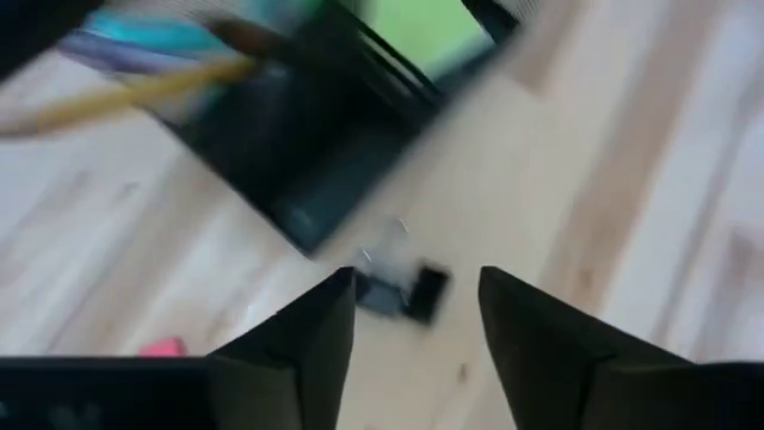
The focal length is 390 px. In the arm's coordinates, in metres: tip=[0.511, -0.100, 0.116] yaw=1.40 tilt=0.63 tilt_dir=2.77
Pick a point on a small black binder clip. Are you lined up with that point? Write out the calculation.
Small black binder clip: pixel (401, 293)
Where the gripper would land if lowered straight down: (375, 305)
Error right in the picture ≈ 0.015 m
Error up in the picture ≈ 0.007 m
Picture right, in the arm's axes = (cos(yaw), sin(yaw)) = (cos(1.40), sin(1.40)) = (0.170, 0.985)
Picture up, in the arm's axes = (-sin(yaw), cos(yaw)) = (-0.985, 0.170)
Move = error right * picture right + error up * picture up = 0.015 * (0.170, 0.985) + 0.007 * (-0.985, 0.170) = (-0.004, 0.016) m
Goal = tip + move = (0.511, -0.100) + (-0.004, 0.016) = (0.507, -0.084) m
Length of the move = sqrt((-0.004)^2 + 0.016^2) = 0.016 m
Lined up (within 0.02 m)? 0.016 < 0.02, so yes
